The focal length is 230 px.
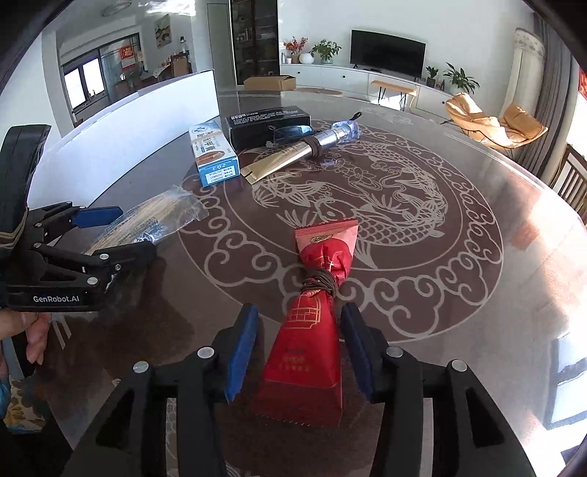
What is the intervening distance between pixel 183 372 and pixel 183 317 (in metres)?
0.076

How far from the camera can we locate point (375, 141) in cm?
28.3

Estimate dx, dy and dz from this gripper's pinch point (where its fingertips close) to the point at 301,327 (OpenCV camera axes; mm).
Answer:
(0, -3, -33)

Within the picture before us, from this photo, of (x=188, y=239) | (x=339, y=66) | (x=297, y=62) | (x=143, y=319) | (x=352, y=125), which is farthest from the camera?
(x=297, y=62)

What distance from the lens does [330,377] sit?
0.080 meters

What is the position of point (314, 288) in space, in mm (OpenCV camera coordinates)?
(9, 19, 118)

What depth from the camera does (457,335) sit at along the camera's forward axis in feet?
0.379

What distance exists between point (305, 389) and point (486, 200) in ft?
0.974

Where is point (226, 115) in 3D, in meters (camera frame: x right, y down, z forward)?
(-0.141, -0.271, 0.374)

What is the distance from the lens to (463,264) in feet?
0.493

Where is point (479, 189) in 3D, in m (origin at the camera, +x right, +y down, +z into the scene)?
(0.245, -0.085, 0.223)

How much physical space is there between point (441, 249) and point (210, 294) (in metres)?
0.179

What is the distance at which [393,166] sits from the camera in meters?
0.238

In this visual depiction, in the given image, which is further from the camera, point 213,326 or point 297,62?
point 297,62

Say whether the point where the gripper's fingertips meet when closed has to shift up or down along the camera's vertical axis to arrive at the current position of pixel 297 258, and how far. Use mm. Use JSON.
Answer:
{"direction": "up", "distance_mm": 32}

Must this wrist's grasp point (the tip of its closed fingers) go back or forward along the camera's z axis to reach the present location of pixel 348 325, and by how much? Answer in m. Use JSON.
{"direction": "back", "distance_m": 0.030}

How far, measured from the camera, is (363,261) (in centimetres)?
15.4

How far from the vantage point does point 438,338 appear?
0.380ft

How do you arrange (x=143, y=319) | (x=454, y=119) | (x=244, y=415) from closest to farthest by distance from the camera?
(x=244, y=415)
(x=143, y=319)
(x=454, y=119)

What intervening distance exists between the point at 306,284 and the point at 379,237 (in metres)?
0.081

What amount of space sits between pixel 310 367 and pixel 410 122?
0.466 meters

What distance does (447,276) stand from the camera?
5.66 inches

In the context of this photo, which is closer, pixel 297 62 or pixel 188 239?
pixel 188 239

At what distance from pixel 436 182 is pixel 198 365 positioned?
0.915ft

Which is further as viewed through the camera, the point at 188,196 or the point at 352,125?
the point at 352,125

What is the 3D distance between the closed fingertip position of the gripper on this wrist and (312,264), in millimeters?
30

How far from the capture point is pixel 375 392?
5.9 cm
